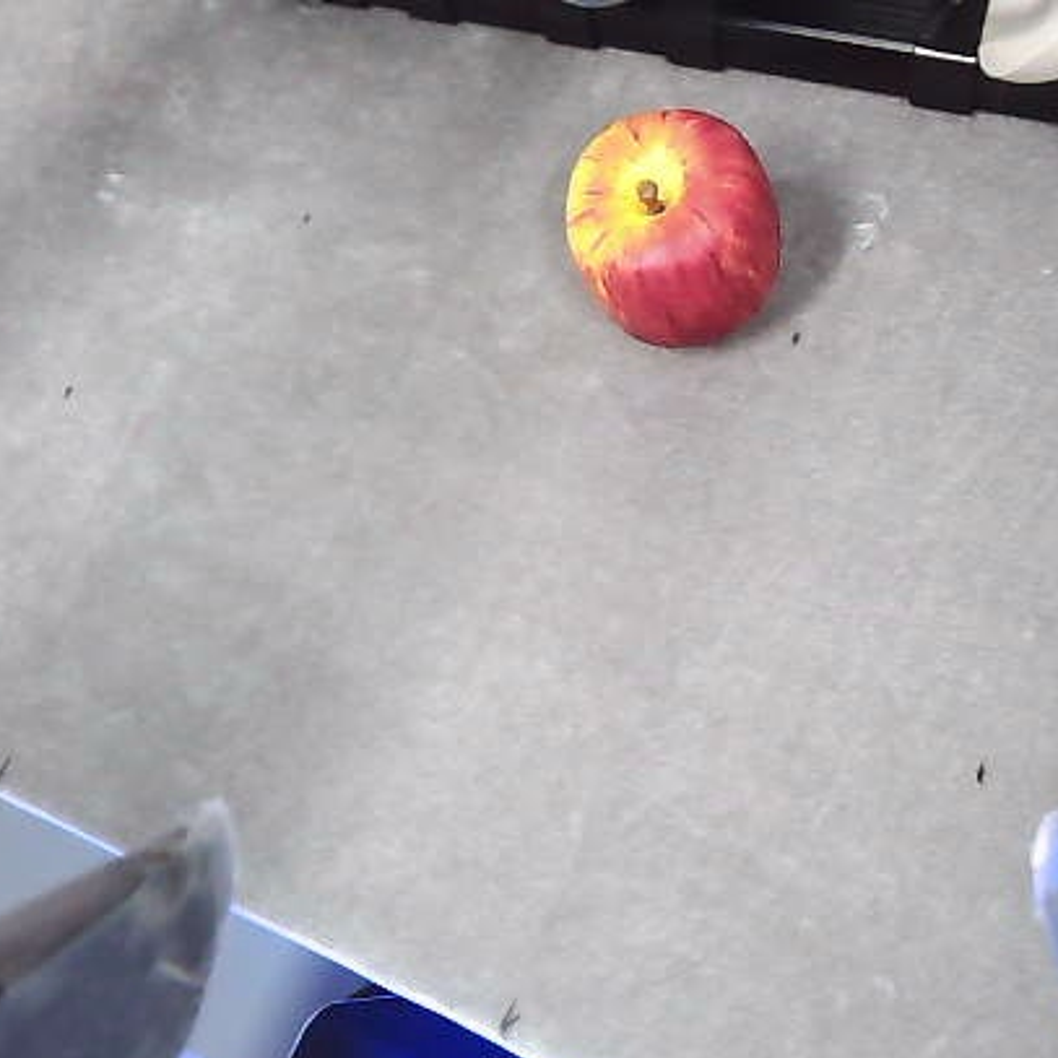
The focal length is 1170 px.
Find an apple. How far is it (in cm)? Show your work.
Location: (671, 214)
Edge pixels: (567, 227), (778, 227)
Apparent size = 778 − 567 = 211 px
Real size ≈ 6.9 cm
Distance = focal length × real size / apparent size = 1170 × 6.9 / 211 = 38.3 cm
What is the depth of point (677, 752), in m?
0.379
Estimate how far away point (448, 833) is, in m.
0.387
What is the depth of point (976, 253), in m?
0.409
